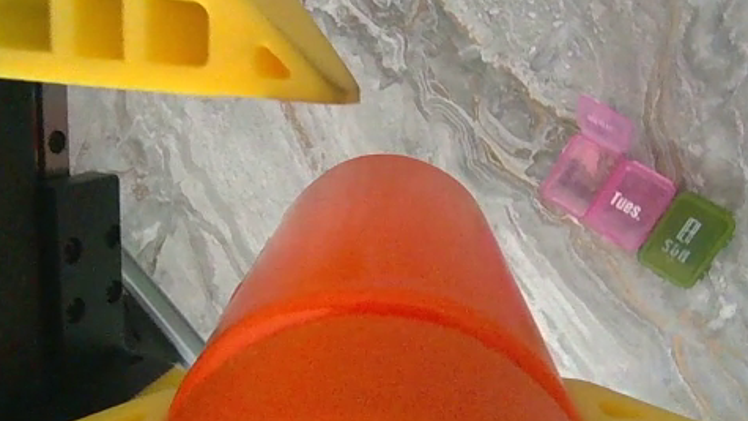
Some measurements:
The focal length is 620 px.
Q: Assuming the axes x right, y down, z forward, what is the location of the orange bottle in centimeters relative to the camera?
A: (0.1, 1.9, 5.1)
